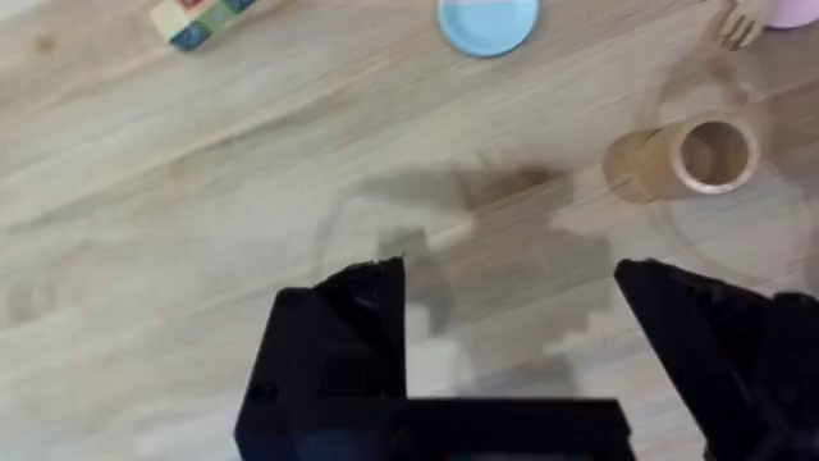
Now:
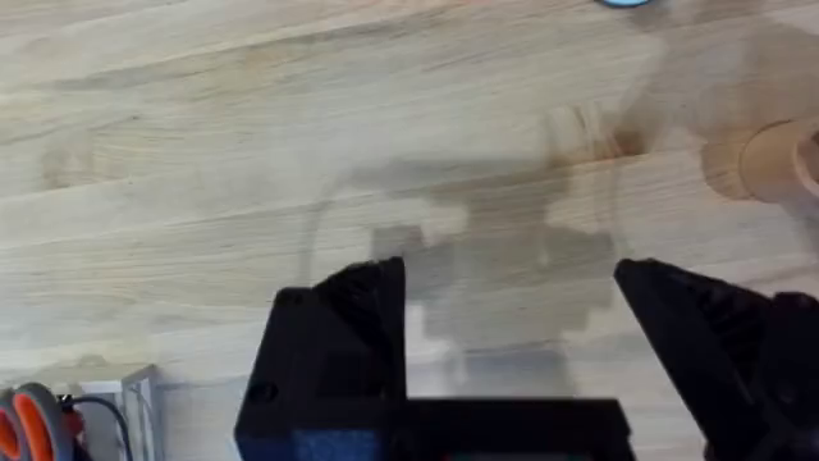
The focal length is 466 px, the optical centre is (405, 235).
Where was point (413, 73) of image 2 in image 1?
[326, 152]
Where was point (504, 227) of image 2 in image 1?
[439, 274]
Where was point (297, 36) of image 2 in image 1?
[216, 141]
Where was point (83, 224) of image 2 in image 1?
[57, 352]
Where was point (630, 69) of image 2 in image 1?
[519, 107]
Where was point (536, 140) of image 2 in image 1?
[450, 188]
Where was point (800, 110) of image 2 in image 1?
[681, 111]
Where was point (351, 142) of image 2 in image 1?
[283, 226]
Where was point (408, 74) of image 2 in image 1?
[322, 154]
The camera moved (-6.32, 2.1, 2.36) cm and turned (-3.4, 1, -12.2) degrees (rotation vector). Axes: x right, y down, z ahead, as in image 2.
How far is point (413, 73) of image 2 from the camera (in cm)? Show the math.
Match in image 1: (326, 152)
Lens distortion: small
Without the rotation = (326, 152) rotated by (3.4, -1, 12.2) degrees = (339, 107)
Parallax in x = 339 - 413 = -74 px
Pixels from centre = 339 - 405 = -66 px
Depth = (focal length * move right - pixels from centre * move ahead) / parallax = (466 * (-6.32) - (-66) * 2.36) / (-74) = (-2945.12 - (-155.76)) / (-74) = -2789.36 / (-74) = 37.7 cm
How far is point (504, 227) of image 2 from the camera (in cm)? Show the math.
Match in image 1: (439, 274)
Lens distortion: small
Without the rotation = (439, 274) rotated by (3.4, -1, 12.2) degrees = (425, 252)
Parallax in x = 425 - 504 = -79 px
Pixels from centre = 425 - 405 = 20 px
Depth = (focal length * move right - pixels from centre * move ahead) / parallax = (466 * (-6.32) - 20 * 2.36) / (-79) = (-2945.12 - 47.2) / (-79) = -2992.32 / (-79) = 37.9 cm
